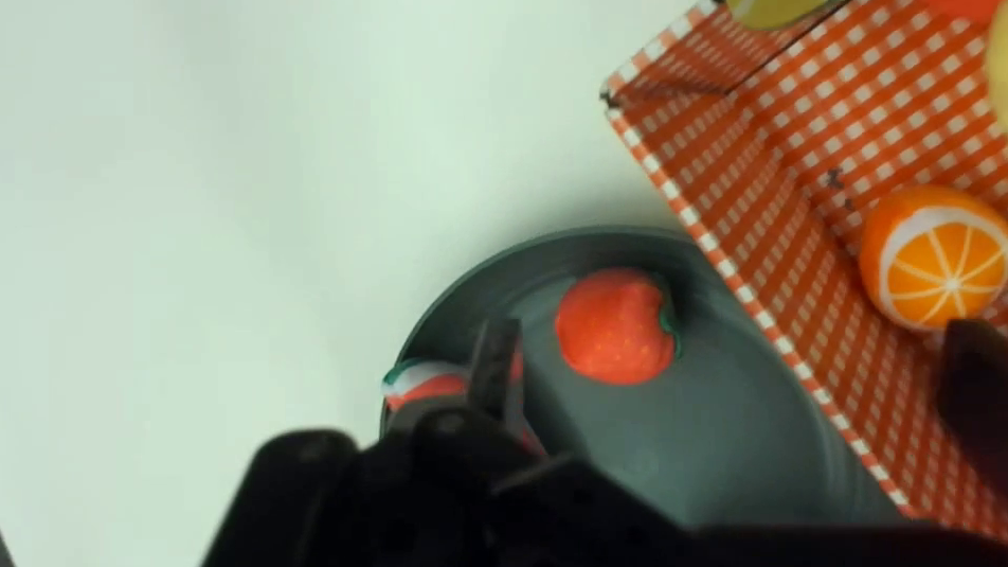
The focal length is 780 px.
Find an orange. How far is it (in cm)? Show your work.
Position in the image: (938, 241)
Opposite edges: (910, 327), (958, 191)
Size in pixels = sqrt((958 - 910)^2 + (327 - 191)^2) = 144 px
True size ≈ 5.4 cm
Depth = focal length * true size / size in pixels = 780 * 5.4 / 144 = 29.2 cm
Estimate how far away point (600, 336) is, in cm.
33.1
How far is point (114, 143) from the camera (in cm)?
43.3
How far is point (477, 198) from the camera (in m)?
0.39
